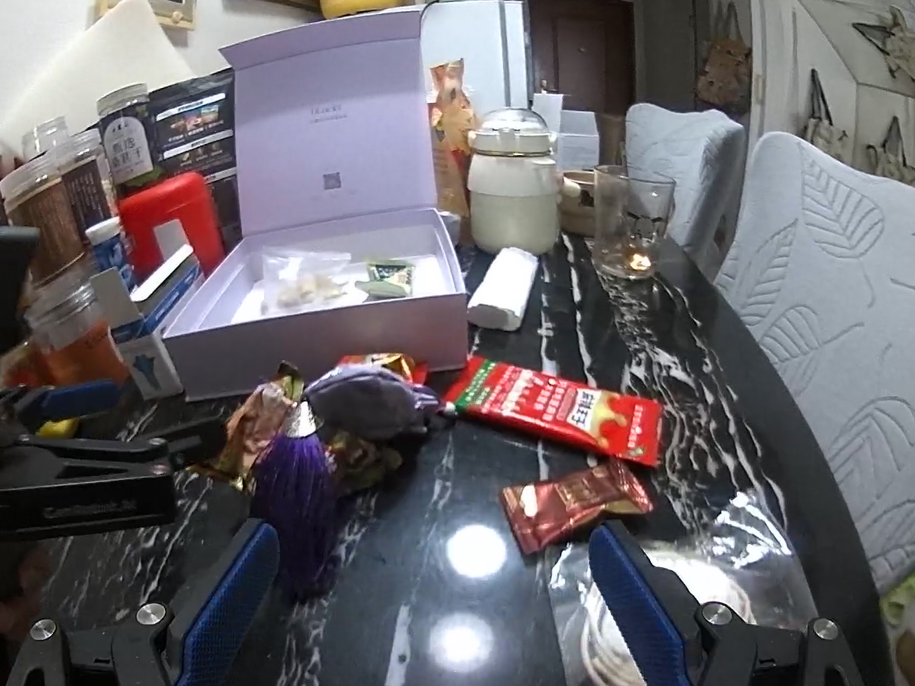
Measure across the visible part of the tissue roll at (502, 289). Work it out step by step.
Physical span ≈ 4.3 cm
Endpoints: (481, 283), (529, 297)
Span in the image = sqrt((529 - 481)^2 + (297 - 283)^2) = 50 px
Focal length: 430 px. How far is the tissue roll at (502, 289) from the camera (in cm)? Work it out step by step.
Distance from the camera = focal length * physical span / span in the image = 430 * 4.3 / 50 = 37.0 cm
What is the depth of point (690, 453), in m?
0.227
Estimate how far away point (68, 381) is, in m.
0.267
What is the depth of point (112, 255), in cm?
27.8
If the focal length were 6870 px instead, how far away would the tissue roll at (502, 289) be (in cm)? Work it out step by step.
Distance from the camera = focal length * physical span / span in the image = 6870 * 4.3 / 50 = 590.8 cm
